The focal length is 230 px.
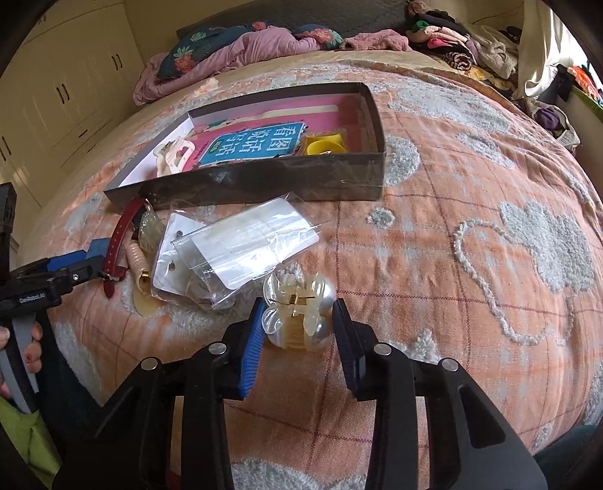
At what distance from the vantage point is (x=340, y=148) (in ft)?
0.623

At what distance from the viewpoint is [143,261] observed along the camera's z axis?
162 mm

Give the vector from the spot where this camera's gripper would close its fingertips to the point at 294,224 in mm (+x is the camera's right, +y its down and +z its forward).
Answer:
(-4, -51, 8)

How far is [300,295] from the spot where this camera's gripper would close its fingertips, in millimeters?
17

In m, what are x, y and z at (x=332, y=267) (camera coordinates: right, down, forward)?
(0.020, 0.012, 0.142)

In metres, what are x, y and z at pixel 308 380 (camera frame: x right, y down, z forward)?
(0.005, 0.068, 0.104)

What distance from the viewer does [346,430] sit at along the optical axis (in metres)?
0.085

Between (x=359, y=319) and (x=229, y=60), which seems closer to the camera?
(x=359, y=319)

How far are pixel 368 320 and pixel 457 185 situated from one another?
0.441 ft

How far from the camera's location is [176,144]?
0.233 m

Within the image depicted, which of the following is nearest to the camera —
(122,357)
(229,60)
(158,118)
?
(122,357)

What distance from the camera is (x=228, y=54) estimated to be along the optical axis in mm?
1035

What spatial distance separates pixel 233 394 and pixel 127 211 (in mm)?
204

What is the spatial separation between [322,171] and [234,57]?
5.042 ft

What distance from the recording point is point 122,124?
3.311ft

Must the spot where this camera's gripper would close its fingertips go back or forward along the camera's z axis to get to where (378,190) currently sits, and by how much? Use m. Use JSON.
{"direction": "forward", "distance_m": 0.027}

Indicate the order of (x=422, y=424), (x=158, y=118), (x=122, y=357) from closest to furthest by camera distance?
(x=422, y=424), (x=122, y=357), (x=158, y=118)

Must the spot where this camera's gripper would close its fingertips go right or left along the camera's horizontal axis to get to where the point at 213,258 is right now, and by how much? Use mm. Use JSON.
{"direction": "left", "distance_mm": 40}

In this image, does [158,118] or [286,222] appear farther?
[158,118]

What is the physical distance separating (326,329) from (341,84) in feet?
1.070

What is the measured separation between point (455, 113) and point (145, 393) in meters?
0.441

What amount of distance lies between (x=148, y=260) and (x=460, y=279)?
0.233 meters

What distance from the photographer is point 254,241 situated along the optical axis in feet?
0.382

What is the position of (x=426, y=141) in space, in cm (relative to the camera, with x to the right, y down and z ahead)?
(13.2, -11.0, 19.7)

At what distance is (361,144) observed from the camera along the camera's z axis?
212 mm

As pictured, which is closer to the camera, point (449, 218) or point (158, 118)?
point (449, 218)

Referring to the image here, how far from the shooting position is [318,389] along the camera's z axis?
0.329ft
